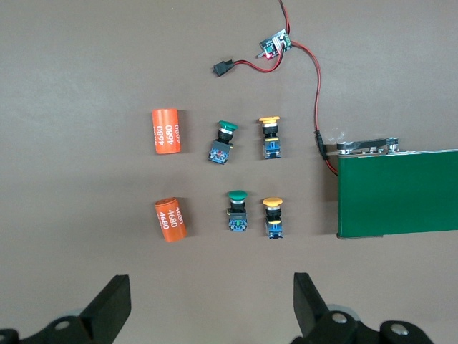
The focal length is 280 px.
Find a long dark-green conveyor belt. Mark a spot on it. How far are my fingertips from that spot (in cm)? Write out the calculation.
Where the fingertips would meet: at (213, 280), depth: about 16.4 cm
Long dark-green conveyor belt: at (396, 193), depth: about 49.5 cm
Forward = object depth - fingertip depth = 49.5 - 16.4 = 33.1 cm
Right of the fingertips: about 30.8 cm
Down from the fingertips: about -3.0 cm
Total distance = sqrt(forward^2 + right^2 + down^2) = sqrt(33.1^2 + 30.8^2 + (-3.0)^2) = 45.3 cm
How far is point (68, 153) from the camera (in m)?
0.554
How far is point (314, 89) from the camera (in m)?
0.531
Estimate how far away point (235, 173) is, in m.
0.565
